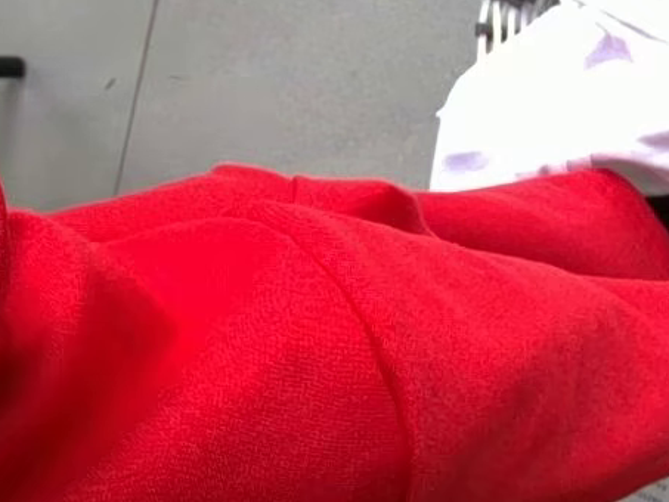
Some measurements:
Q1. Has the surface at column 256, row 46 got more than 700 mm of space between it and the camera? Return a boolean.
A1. true

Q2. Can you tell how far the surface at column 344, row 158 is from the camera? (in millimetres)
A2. It's about 961 mm away.

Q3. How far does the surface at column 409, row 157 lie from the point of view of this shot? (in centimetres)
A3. It's about 92.2 cm away.

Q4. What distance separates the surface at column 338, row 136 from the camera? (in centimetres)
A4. Estimated at 96.4 cm.

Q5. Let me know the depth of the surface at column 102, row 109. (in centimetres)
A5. The surface at column 102, row 109 sits about 113.4 cm away.

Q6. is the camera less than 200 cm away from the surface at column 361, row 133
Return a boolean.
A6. true

